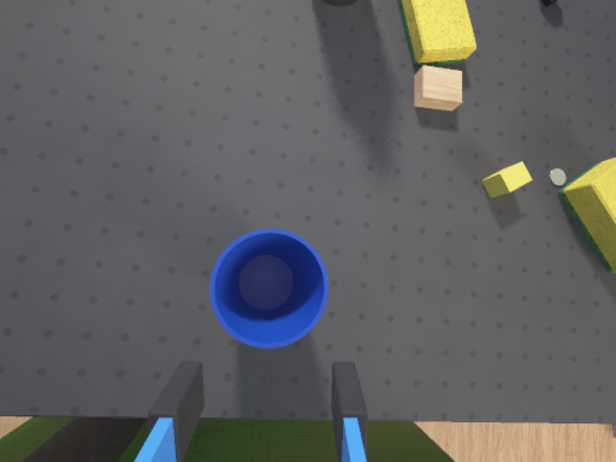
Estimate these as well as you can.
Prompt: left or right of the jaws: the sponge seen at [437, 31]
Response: right

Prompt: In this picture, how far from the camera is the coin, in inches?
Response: 14.1

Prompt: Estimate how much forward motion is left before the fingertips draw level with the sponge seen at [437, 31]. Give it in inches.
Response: 10.5

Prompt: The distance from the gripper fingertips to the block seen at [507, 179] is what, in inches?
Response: 12.4

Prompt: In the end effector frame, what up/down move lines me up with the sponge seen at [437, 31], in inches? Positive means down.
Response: -7.9

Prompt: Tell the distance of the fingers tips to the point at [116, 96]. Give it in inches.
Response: 11.9

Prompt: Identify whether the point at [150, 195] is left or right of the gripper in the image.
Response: left

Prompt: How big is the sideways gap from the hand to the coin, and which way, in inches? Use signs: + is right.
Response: 11.5

